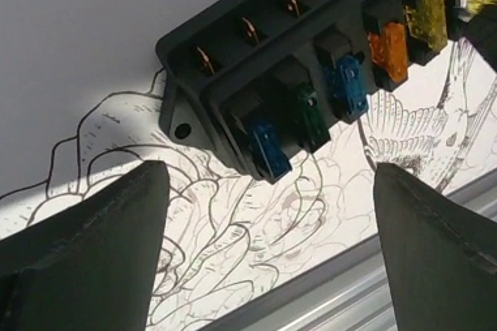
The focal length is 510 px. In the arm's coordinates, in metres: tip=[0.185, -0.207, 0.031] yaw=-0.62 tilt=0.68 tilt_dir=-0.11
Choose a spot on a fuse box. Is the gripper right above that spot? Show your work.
Fuse box: pixel (315, 56)
Where the gripper would land: (254, 171)
Error right in the image: about 0.020 m
Error up in the image: about 0.033 m
Image right, in the arm's axes = (cos(yaw), sin(yaw)) = (cos(-0.62), sin(-0.62)) = (0.814, -0.581)
Image up, in the arm's axes = (-sin(yaw), cos(yaw)) = (0.581, 0.814)
Move = error right * image right + error up * image up = 0.020 * (0.814, -0.581) + 0.033 * (0.581, 0.814) = (0.035, 0.015) m
Goal = tip + move = (0.185, -0.207) + (0.035, 0.015) = (0.220, -0.192) m
Distance to move = sqrt(0.035^2 + 0.015^2) = 0.038 m
Lined up (within 0.02 m)? 0.038 >= 0.02, so no
